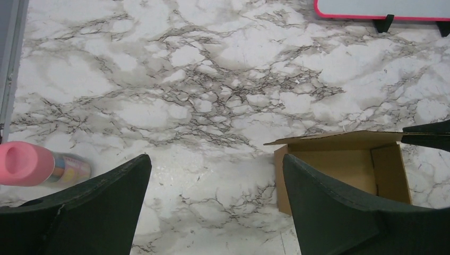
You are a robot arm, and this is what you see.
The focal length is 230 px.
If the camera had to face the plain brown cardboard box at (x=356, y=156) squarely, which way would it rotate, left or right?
right
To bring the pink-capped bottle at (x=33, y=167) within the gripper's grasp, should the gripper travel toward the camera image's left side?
yes
